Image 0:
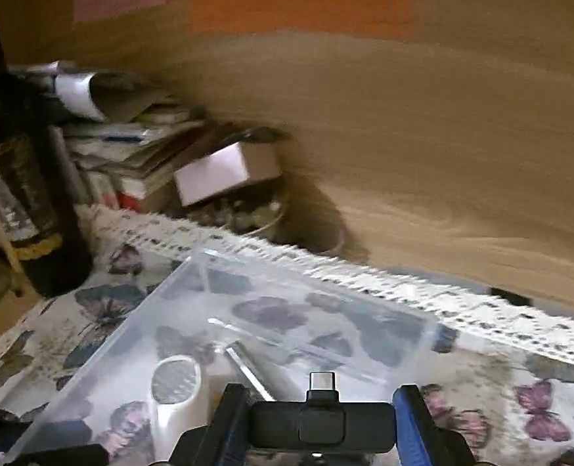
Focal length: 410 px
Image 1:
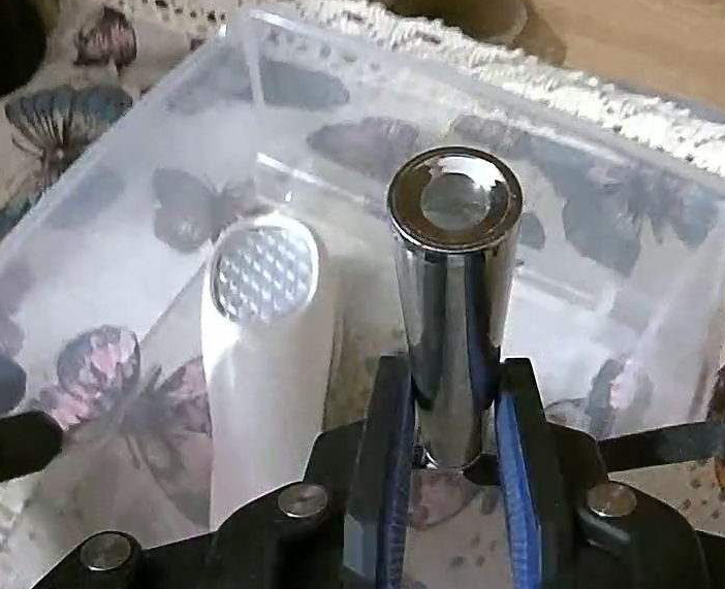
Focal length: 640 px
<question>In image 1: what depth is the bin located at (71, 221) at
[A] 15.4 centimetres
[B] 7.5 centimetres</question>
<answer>A</answer>
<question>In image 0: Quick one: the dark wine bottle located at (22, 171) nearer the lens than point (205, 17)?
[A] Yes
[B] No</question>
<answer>A</answer>
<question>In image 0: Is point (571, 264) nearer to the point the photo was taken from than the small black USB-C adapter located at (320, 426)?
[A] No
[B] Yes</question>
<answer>A</answer>
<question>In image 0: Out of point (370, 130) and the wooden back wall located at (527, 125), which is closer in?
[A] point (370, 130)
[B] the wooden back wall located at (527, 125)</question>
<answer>B</answer>
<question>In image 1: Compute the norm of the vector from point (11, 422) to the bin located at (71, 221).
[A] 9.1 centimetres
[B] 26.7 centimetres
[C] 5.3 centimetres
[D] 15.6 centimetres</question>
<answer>C</answer>
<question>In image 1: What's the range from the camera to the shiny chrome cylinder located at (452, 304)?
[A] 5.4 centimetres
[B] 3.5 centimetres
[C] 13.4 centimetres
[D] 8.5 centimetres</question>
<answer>D</answer>
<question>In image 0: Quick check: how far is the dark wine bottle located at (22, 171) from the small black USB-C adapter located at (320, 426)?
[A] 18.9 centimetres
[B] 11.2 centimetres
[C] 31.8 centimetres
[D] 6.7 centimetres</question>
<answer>C</answer>
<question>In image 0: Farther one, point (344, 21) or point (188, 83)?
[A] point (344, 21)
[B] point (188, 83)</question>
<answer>B</answer>
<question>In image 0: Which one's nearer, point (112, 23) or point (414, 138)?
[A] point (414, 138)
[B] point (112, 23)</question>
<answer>A</answer>
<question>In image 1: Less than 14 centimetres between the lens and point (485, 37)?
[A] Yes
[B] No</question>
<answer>B</answer>
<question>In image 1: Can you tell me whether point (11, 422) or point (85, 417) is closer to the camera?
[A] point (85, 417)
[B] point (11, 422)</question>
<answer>B</answer>
